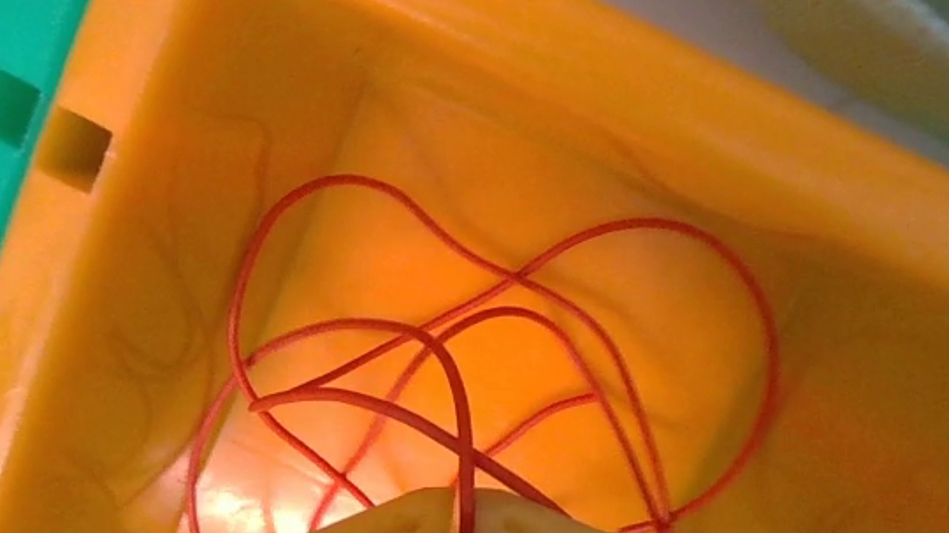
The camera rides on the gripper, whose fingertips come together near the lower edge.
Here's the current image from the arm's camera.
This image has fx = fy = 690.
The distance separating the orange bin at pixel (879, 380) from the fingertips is 6.6 cm.
